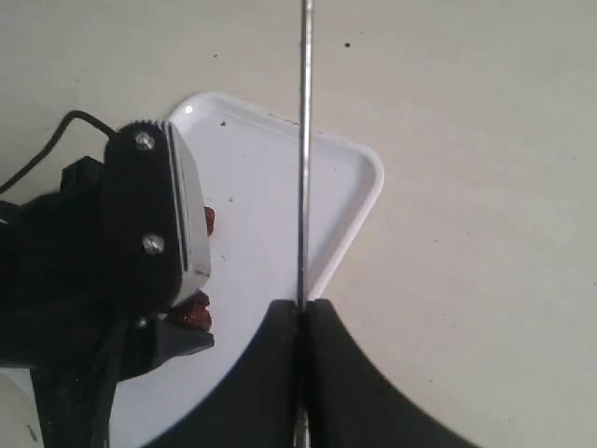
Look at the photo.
(1) please estimate depth for the spot at (271,317)
(in mm)
Solution: 104 millimetres
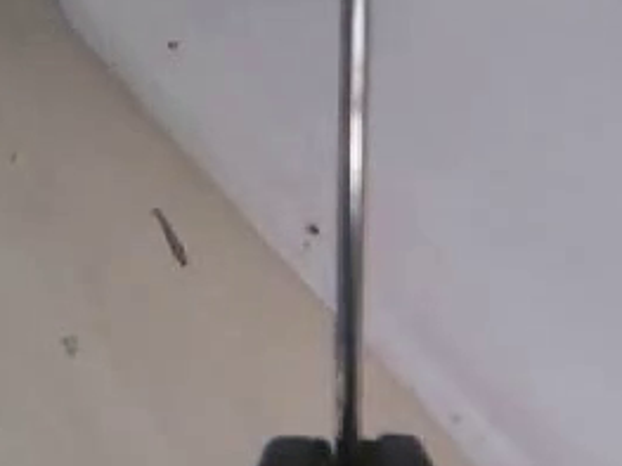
(2) please estimate depth for the spot at (180,292)
(in mm)
Solution: 233 millimetres
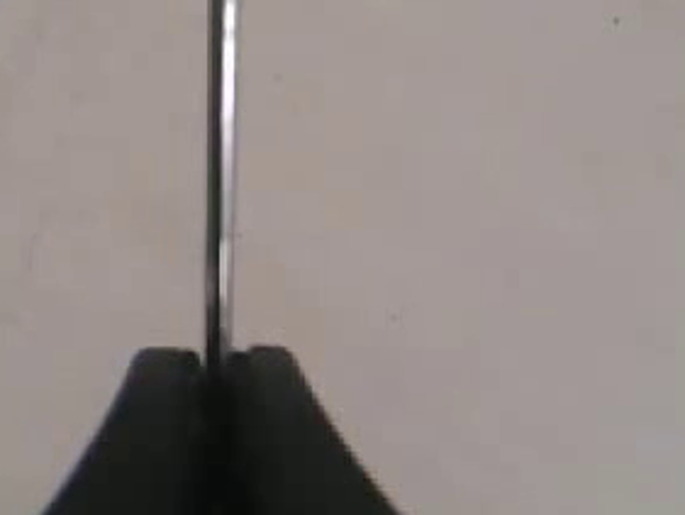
(3) please estimate depth for the spot at (444,372)
(in mm)
Solution: 291 millimetres
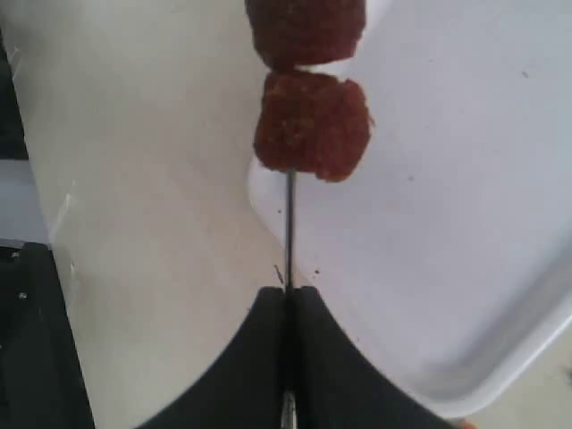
(4) please estimate depth for the spot at (467,13)
(in mm)
Solution: 224 millimetres
